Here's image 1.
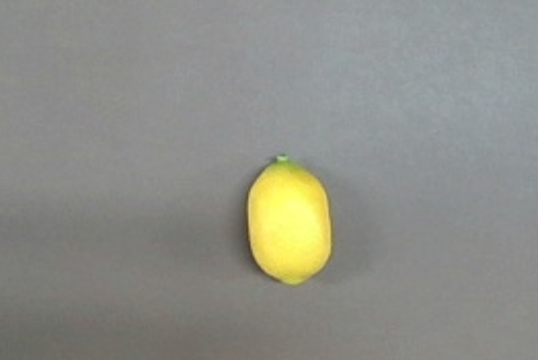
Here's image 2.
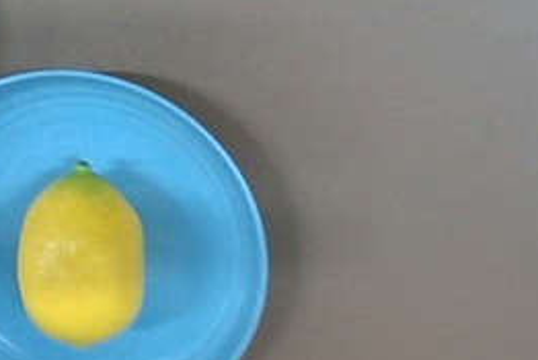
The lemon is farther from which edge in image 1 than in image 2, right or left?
left
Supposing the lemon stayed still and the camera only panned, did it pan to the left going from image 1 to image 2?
no
